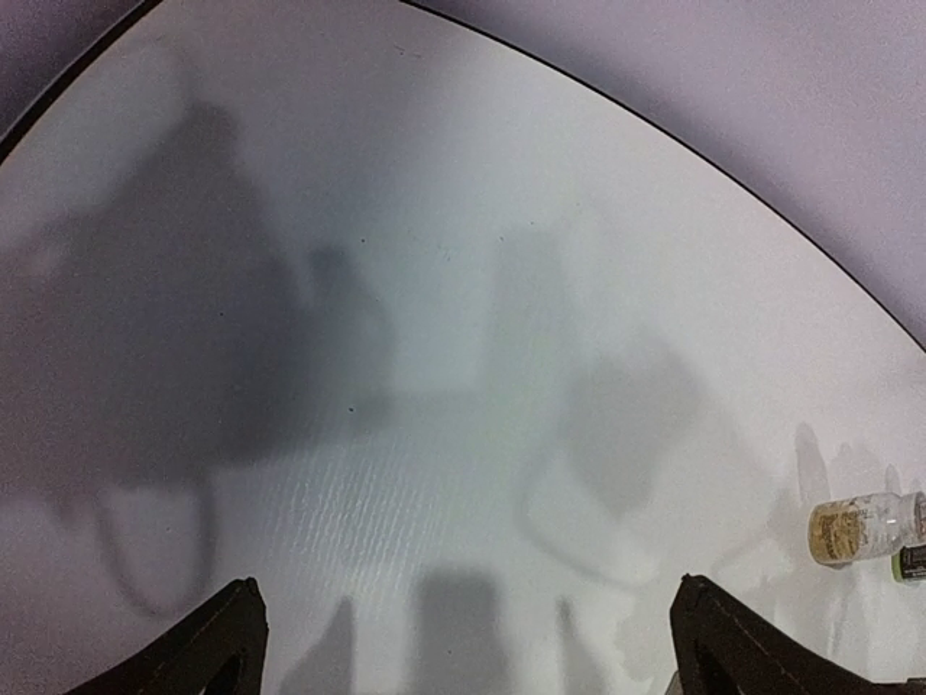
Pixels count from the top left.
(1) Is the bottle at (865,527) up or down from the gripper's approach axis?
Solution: down
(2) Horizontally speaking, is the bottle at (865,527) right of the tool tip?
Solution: yes
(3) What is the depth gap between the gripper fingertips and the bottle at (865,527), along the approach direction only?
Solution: 11.9cm
